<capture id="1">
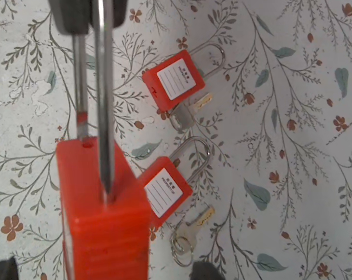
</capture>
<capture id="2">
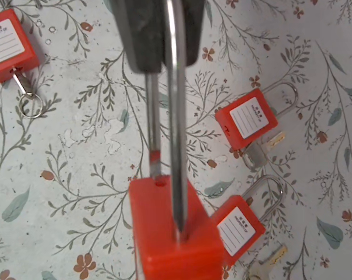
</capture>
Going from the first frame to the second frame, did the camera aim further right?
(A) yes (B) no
B
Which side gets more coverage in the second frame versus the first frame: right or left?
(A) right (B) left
B
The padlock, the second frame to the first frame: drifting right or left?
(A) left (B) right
A
